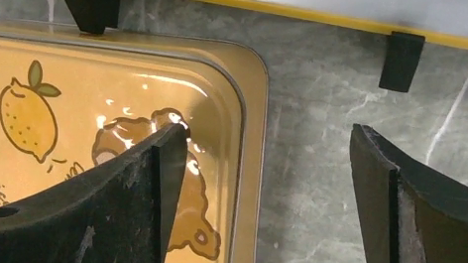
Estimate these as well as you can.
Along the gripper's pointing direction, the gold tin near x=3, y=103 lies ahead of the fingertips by 1 in.
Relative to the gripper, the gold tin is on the left.
